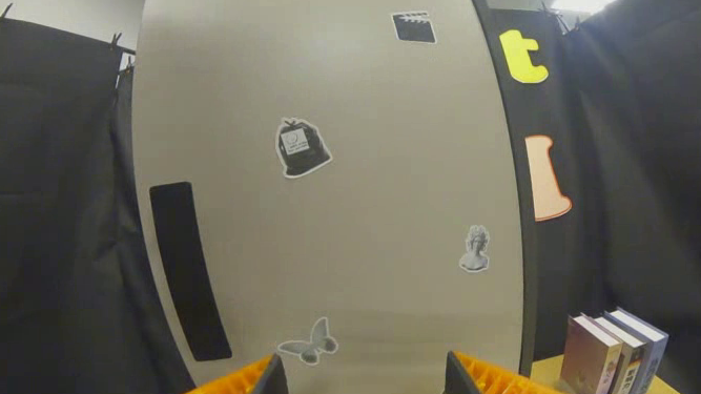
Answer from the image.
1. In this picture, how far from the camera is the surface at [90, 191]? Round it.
Its depth is about 32 inches.
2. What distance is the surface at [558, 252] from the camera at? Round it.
Somewhere near 32 inches.
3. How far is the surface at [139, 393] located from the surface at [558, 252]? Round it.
Just about 50 inches.
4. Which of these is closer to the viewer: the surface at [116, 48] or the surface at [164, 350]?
The surface at [164, 350] is closer.
